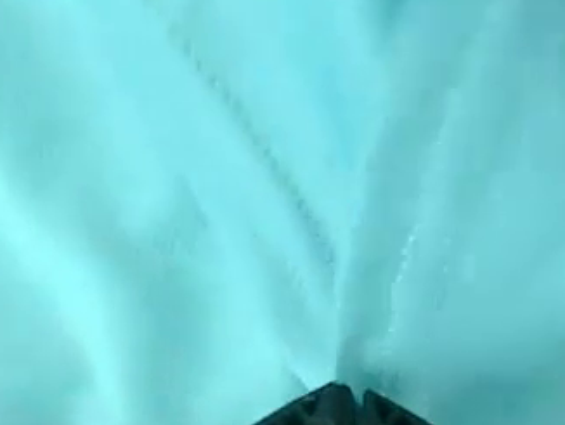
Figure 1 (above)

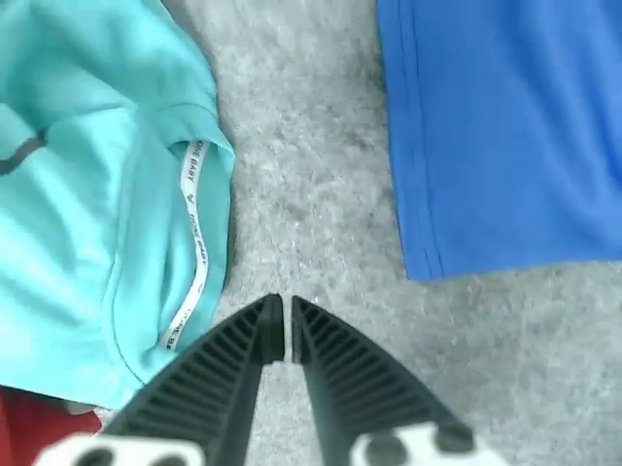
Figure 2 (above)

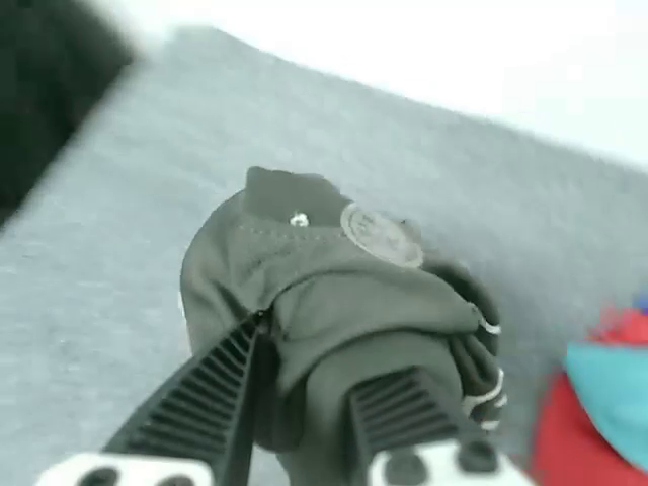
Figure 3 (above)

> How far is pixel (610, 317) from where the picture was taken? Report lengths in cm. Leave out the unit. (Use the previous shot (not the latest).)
24.8
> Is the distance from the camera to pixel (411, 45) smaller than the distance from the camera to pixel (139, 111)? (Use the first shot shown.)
Yes.
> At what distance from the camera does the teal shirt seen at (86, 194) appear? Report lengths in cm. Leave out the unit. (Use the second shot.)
15.0
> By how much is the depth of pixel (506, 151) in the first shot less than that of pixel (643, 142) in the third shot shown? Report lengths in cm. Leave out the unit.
29.3
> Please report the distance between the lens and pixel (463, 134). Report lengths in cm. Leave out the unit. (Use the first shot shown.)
11.9
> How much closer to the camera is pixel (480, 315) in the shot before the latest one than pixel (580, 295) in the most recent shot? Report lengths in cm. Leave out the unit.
12.2
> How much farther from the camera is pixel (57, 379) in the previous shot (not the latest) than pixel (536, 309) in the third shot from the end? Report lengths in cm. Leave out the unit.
3.8
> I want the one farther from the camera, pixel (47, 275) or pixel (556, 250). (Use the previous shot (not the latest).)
pixel (556, 250)
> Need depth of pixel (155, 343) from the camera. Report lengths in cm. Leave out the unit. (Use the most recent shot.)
37.2
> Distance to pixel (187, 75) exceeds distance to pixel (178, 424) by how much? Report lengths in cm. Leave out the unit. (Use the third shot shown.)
40.7
